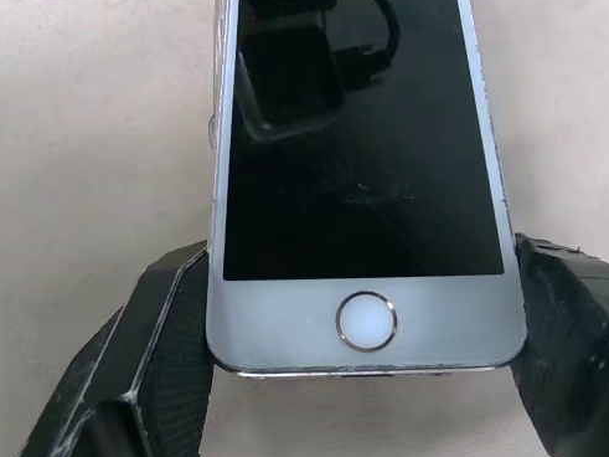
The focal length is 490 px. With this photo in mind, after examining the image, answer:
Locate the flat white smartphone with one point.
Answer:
(360,127)

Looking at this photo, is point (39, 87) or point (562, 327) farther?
point (39, 87)

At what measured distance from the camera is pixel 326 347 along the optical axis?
82mm

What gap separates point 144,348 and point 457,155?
0.065 metres

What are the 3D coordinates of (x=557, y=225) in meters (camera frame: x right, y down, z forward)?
(0.057, -0.001, 0.109)

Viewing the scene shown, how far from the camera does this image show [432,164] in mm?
93

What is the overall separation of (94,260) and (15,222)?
2.0 centimetres

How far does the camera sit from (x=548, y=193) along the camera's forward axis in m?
0.111

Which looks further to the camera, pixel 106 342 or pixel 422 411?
pixel 422 411

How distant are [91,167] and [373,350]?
0.245ft

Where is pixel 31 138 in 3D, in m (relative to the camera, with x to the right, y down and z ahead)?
(-0.063, -0.021, 0.112)

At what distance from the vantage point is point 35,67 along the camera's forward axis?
0.116 meters

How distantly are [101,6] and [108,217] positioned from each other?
5.5 centimetres

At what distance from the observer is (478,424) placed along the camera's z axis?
0.097 metres

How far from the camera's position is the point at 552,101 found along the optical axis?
11.5cm

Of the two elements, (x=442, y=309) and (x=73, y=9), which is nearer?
(x=442, y=309)

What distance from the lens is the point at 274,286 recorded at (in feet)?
0.279

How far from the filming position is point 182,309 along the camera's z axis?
0.075 metres
